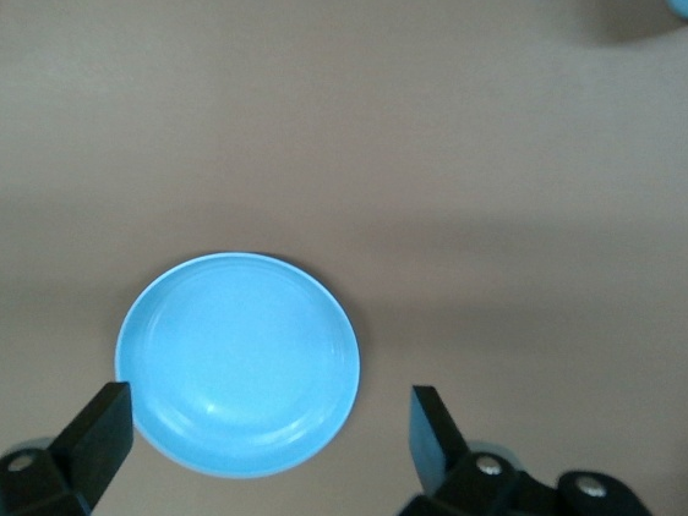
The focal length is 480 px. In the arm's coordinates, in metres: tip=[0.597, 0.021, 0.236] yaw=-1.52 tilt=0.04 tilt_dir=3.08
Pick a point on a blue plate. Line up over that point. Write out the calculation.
Blue plate: pixel (236, 350)
Where the gripper would land: (292, 252)
Error right in the picture ≈ -0.048 m
Error up in the picture ≈ -0.084 m
Picture right, in the arm's axes = (cos(yaw), sin(yaw)) = (cos(-1.52), sin(-1.52)) = (0.051, -0.999)
Picture up, in the arm's axes = (-sin(yaw), cos(yaw)) = (0.999, 0.051)
Move = error right × picture right + error up × picture up = -0.048 × (0.051, -0.999) + (-0.084) × (0.999, 0.051) = (-0.086, 0.044) m
Target = tip + move = (0.597, 0.021) + (-0.086, 0.044) = (0.511, 0.065) m
Distance to move = √((-0.086)² + 0.044²) = 0.097 m
Lined up before the move (within 0.02 m)? 0.097 ≥ 0.02, so no
